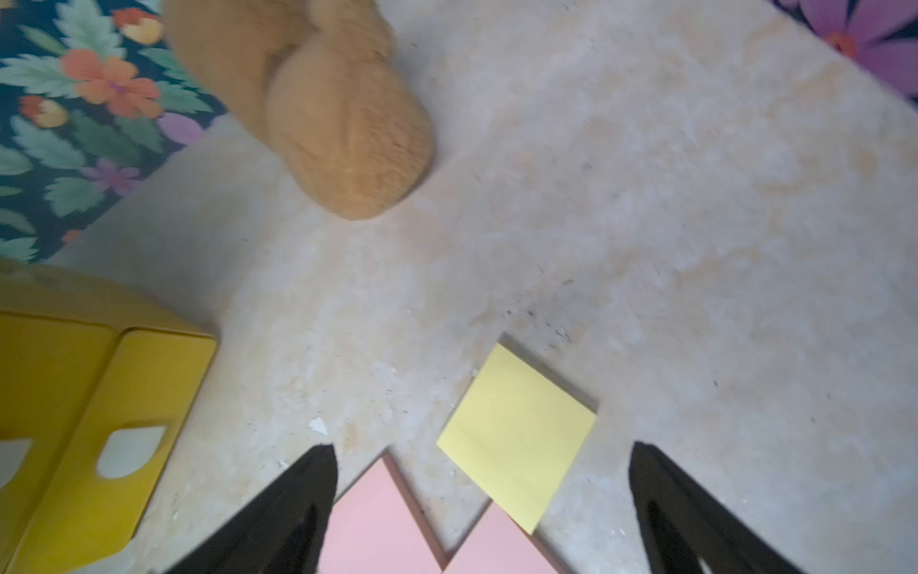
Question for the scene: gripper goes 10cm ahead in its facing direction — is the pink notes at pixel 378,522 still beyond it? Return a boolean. False
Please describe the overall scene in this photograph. The photograph looks down on a pale, mottled surface with square yellow and pink pieces resembling sticky notes near the dark gripper fingers. A brown plush object lies toward the top, and a yellow object with whitish patches stands at the left. Colorful floral patterns are visible in the upper corners.
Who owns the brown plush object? The photograph does not show who owns it, so I cannot tell.
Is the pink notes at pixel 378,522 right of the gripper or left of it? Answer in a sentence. To reach the pink notes at pixel 378,522, the hand has to go left.
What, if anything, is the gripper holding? It does not appear to be holding anything.
